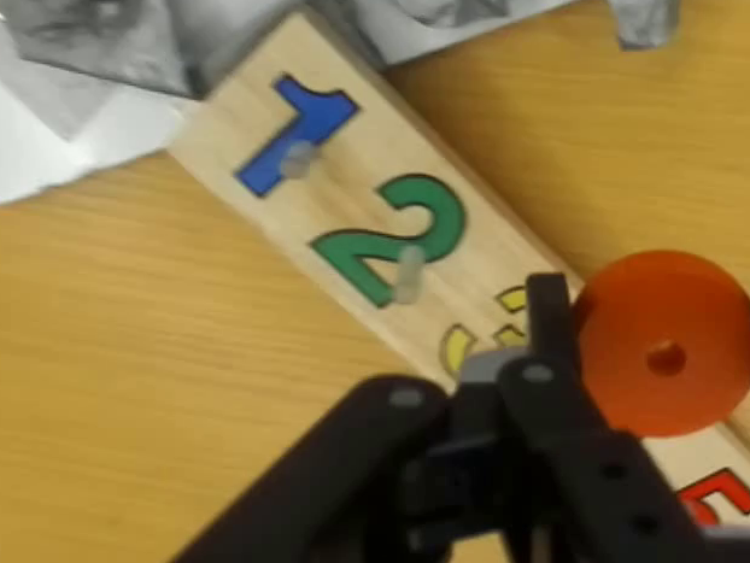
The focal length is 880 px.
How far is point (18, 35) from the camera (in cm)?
23.5
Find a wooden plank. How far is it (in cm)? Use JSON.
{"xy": [306, 144], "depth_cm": 23.0}
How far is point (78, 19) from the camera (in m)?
0.227
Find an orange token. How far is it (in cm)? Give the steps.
Position in the image: (666, 310)
Endpoints: (656, 250), (682, 434)
Span in the image = sqrt((682 - 656)^2 + (434 - 250)^2) = 186 px
True span ≈ 3.6 cm
Distance = focal length * true span / span in the image = 880 * 3.6 / 186 = 17.0 cm
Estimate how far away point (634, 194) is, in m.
0.262
